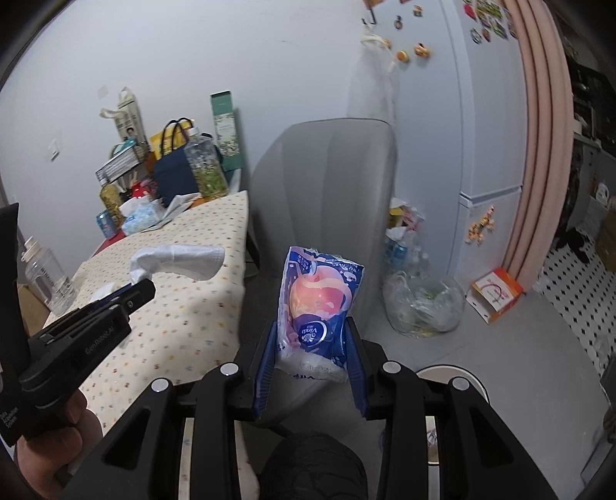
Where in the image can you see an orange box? (x=497, y=294)
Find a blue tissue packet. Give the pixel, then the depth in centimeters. (x=318, y=308), 12 centimeters
